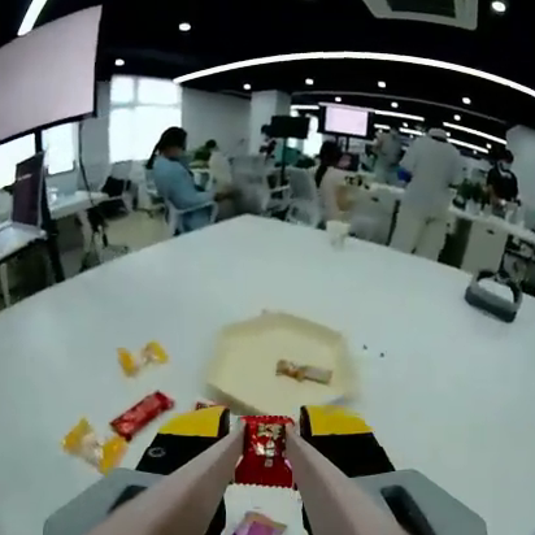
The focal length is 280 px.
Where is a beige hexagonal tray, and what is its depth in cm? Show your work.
Position in the image: (242, 379)
Edges: (212, 358), (355, 370)
Size in the image = √((355 − 212)² + (370 − 358)²) = 144 px
Physical size ≈ 20.1 cm
Depth = focal length × physical size ÷ size in the image = 280 × 20.1 ÷ 144 = 39.1 cm
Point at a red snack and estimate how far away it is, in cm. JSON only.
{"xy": [159, 403], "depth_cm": 30.3}
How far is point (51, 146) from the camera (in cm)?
305.0
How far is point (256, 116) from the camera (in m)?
5.61
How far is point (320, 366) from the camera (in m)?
0.39
